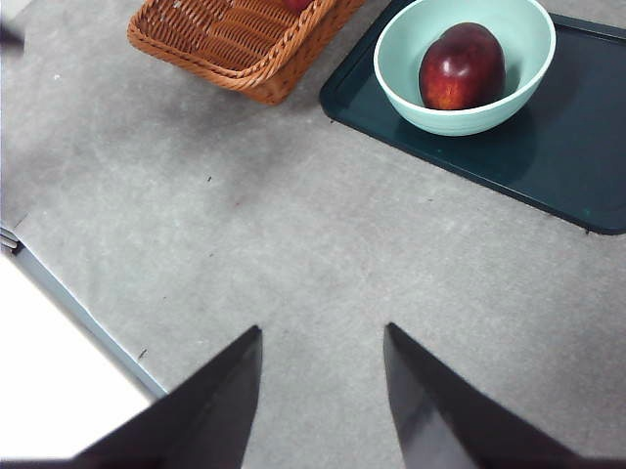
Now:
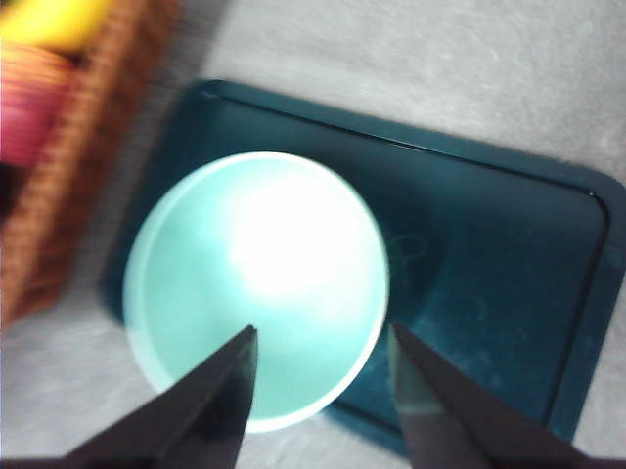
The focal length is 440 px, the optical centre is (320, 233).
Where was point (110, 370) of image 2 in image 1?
[313, 141]
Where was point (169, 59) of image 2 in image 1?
out of view
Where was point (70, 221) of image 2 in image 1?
[318, 44]
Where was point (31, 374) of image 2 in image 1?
[253, 140]
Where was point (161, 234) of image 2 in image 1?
[400, 27]
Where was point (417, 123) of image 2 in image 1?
[575, 19]
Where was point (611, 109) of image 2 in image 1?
out of view
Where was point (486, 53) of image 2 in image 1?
out of view
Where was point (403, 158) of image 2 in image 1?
[562, 35]
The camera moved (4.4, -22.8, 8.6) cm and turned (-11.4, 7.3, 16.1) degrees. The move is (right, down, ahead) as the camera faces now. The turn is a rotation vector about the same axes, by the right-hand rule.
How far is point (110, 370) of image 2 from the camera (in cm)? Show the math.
Same point in image 1: (313, 141)
Lens distortion: small
With the camera's turn undone = (313, 141) rotated by (11.4, -7.3, -16.1) degrees = (214, 58)
Parallax in y = 58 - 370 = -312 px
Pixels from centre = 58 - 233 = -175 px
Depth = (focal length × move down - pixels from centre × move ahead) / parallax = (440 × (-22.8) - (-175) × 8.6) / (-312) = (-10032 - (-1505)) / (-312) = -8527 / (-312) = 27.3 cm
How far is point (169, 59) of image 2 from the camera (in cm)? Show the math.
Same point in image 1: out of view, so can't triangulate
Depth ≈ 30.4 cm
